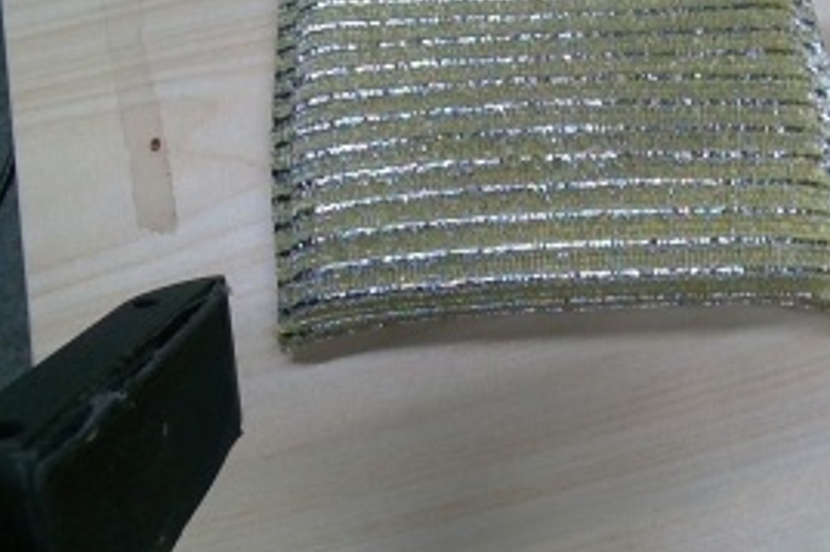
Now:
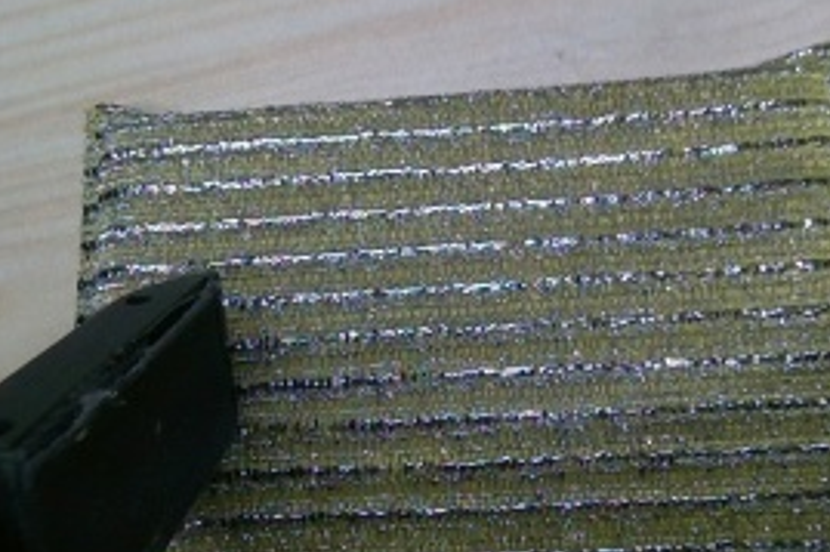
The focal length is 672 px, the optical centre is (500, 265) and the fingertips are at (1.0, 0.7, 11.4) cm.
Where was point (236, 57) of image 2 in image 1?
out of view
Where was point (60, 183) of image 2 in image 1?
[255, 31]
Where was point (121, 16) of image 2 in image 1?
out of view
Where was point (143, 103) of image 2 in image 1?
out of view
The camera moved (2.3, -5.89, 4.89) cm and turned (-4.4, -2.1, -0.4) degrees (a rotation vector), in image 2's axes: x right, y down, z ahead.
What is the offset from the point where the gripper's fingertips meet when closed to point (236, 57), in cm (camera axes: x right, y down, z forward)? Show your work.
Match in image 1: out of view, so can't triangulate
Depth ≈ 12.3 cm
Right of the camera = (x - centre x) · depth / focal length = (236 - 500) · 12.3 / 672 = -4.8 cm
Down from the camera = (y - centre y) · depth / focal length = (57 - 265) · 12.3 / 672 = -3.8 cm
Offset = (right, down, depth) - fingertips = (-4.8, -3.8, 12.3) - (1.0, 0.7, 11.4) = (-5.8, -4.5, 0.9) cm
Would closing now pinch that exact spot? no
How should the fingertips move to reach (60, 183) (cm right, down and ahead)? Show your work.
Match in image 1: (255, 31)
Lens distortion: small
Corrected for the turn = (255, 31) rotated by (4.4, 2.1, 0.4) degrees = (277, -27)
Shift in x = 277 - 60 = 217 px
Pixels from centre = 277 - 500 = -223 px
Depth = (focal length · move right - pixels from centre · move ahead) / shift = (672 · 2.3 - (-223) · 4.89) / 217 = (1545.6 - (-1090.47)) / 217 = 2636.07 / 217 = 12.1 cm
Right of the camera = (x - centre x) · depth / focal length = (60 - 500) · 12.1 / 672 = -7.9 cm
Down from the camera = (y - centre y) · depth / focal length = (183 - 265) · 12.1 / 672 = -1.5 cm
Offset = (right, down, depth) - fingertips = (-7.9, -1.5, 12.1) - (1.0, 0.7, 11.4) = (-8.9, -2.2, 0.7) cm
Would closing now pinch that exact spot? no
